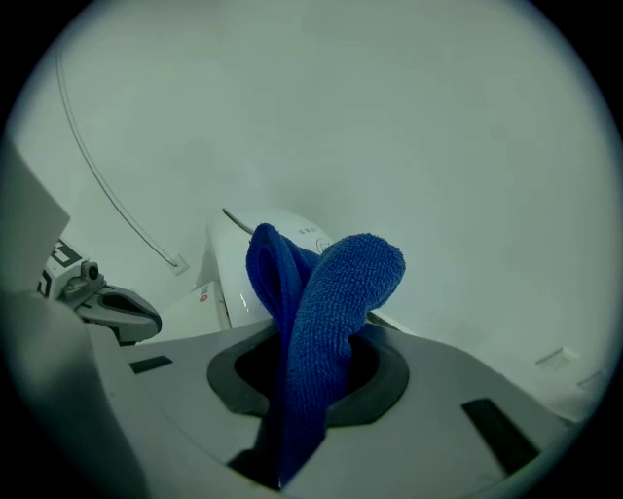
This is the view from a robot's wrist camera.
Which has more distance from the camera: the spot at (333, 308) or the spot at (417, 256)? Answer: The spot at (417, 256).
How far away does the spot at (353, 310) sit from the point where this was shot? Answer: 6.7 centimeters.
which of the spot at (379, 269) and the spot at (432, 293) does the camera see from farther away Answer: The spot at (432, 293).
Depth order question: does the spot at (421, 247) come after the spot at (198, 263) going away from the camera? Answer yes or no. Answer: No.
